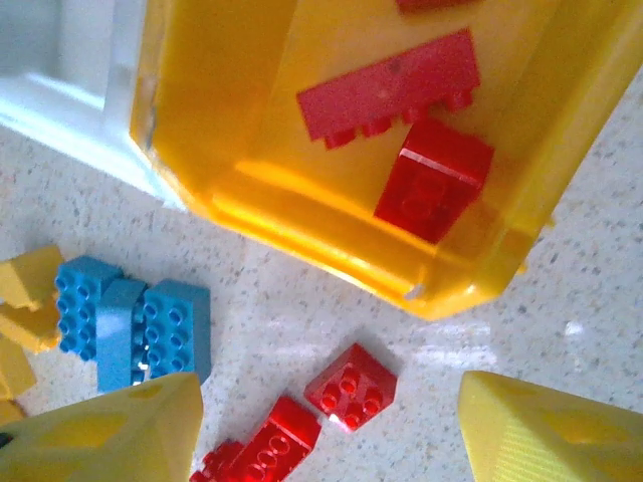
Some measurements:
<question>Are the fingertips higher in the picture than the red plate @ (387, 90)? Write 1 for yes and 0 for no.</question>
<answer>0</answer>
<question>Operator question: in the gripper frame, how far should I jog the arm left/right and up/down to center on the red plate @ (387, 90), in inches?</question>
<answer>Right: 0.8 in, up: 2.4 in</answer>
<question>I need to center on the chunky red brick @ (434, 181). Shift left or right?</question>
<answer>Right</answer>
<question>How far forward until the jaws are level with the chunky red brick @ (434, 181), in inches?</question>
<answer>3.0 in</answer>
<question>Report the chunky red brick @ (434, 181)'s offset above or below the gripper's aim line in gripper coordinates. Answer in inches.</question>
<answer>Up: 1.1 in</answer>
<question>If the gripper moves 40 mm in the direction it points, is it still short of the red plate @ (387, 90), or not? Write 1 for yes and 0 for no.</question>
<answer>1</answer>
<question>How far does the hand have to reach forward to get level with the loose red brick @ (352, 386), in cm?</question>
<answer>8.1 cm</answer>
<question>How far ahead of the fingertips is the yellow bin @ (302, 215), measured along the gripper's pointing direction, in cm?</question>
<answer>8.1 cm</answer>
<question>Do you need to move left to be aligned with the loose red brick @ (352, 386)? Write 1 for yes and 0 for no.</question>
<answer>0</answer>
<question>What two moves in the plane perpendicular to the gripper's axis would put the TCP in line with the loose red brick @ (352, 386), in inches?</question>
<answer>Right: 0.5 in, down: 3.2 in</answer>
